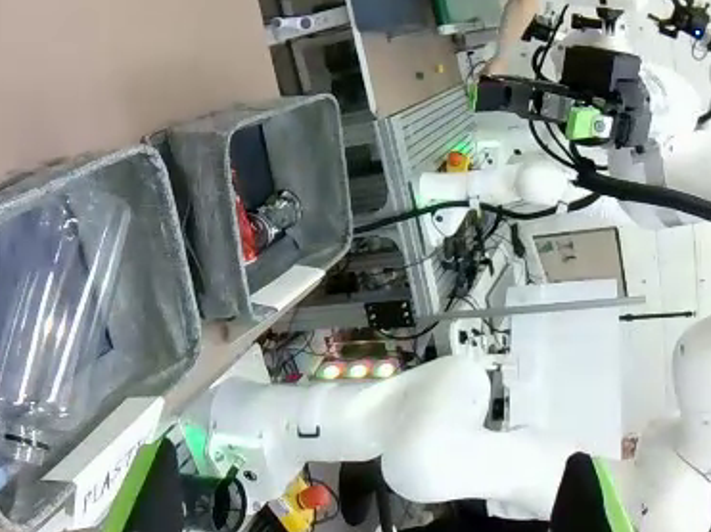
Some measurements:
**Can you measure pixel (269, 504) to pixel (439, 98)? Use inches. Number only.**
63.5

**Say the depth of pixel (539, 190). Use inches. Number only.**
71.7

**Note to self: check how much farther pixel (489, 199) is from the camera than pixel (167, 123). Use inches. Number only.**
46.0

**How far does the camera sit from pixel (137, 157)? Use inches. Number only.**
23.0

